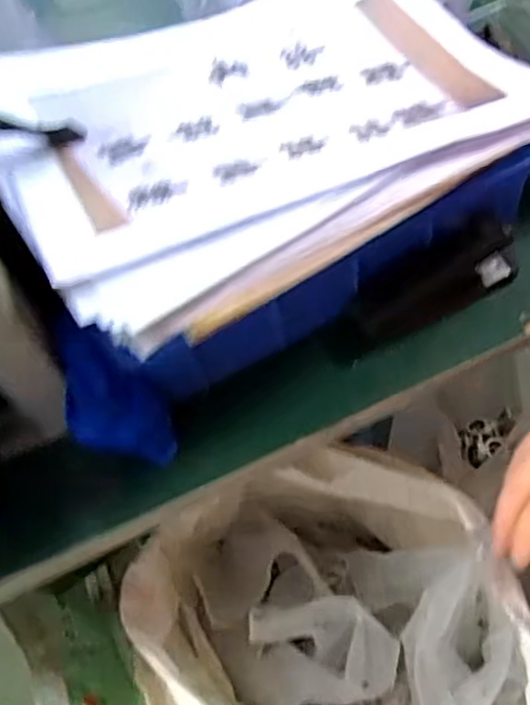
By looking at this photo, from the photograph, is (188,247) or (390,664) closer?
(188,247)

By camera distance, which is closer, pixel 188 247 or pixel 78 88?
pixel 188 247

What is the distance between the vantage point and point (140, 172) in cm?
37.2

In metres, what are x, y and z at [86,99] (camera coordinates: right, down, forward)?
(-0.109, -0.156, 0.420)

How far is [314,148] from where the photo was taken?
0.372m

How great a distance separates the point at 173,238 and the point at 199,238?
0.012 metres

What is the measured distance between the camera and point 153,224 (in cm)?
33.8

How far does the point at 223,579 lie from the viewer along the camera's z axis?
646 millimetres

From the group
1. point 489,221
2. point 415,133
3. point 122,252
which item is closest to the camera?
point 122,252

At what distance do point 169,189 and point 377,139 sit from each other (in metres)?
0.120

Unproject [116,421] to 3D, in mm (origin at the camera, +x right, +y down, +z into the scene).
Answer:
(-83, 37, 407)

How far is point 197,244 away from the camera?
329 mm

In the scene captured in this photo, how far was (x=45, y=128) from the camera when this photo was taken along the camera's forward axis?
39.9 cm

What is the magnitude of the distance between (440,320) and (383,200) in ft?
0.418

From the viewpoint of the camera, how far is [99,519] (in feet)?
1.353

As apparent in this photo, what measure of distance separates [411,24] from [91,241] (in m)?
0.280

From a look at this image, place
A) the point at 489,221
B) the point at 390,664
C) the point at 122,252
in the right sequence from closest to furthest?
the point at 122,252 → the point at 489,221 → the point at 390,664

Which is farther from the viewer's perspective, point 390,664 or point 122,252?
point 390,664

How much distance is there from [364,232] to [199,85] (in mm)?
158

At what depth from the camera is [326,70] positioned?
426 millimetres

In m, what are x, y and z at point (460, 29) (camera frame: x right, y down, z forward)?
(0.132, -0.220, 0.434)

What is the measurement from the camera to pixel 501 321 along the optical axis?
1.461 feet

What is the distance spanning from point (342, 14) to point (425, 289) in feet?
0.669
